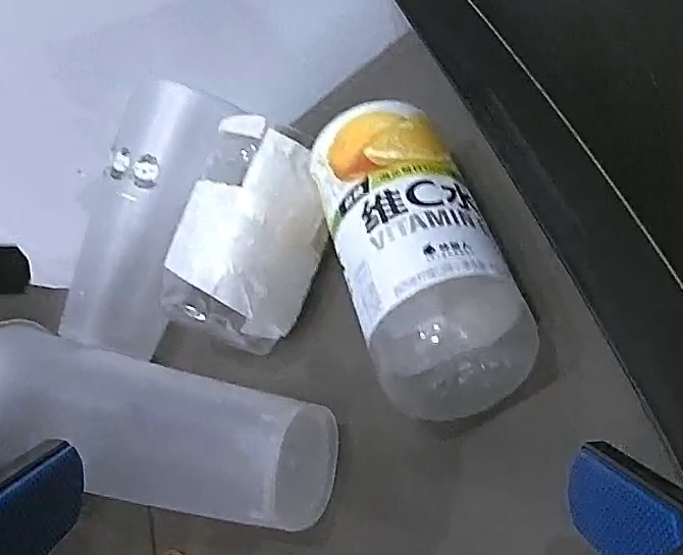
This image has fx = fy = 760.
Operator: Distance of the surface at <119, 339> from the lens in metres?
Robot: 0.378
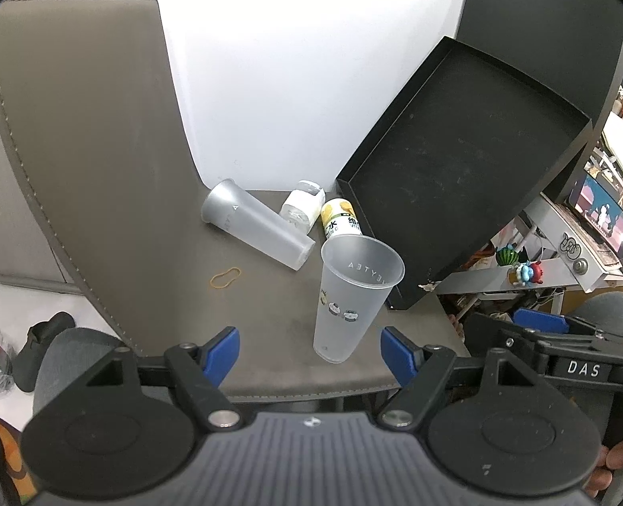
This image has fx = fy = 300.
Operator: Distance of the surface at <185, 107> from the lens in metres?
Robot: 0.451
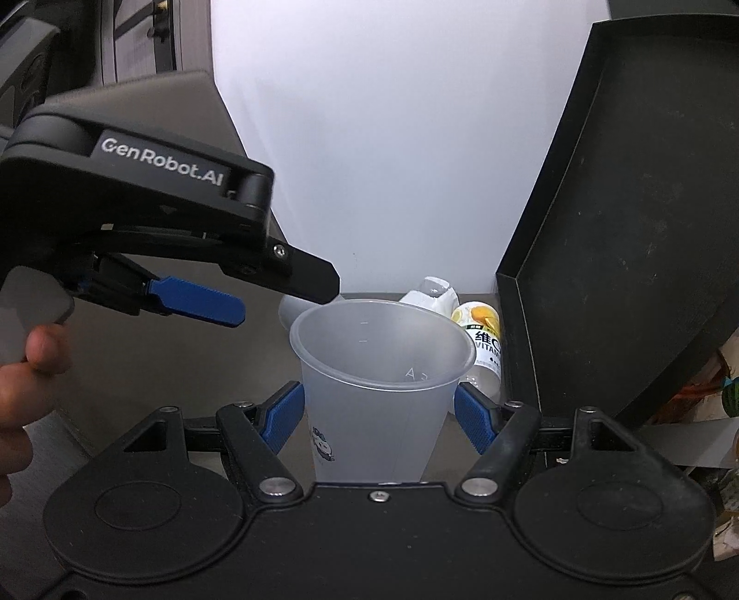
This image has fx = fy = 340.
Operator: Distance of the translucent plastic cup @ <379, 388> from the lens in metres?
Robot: 0.104
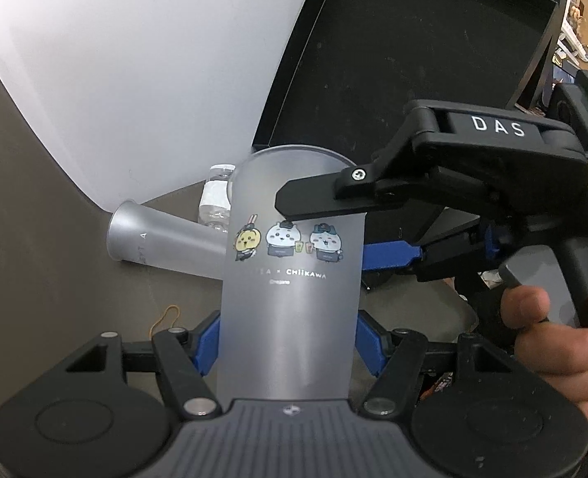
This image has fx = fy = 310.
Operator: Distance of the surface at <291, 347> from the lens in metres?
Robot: 0.108
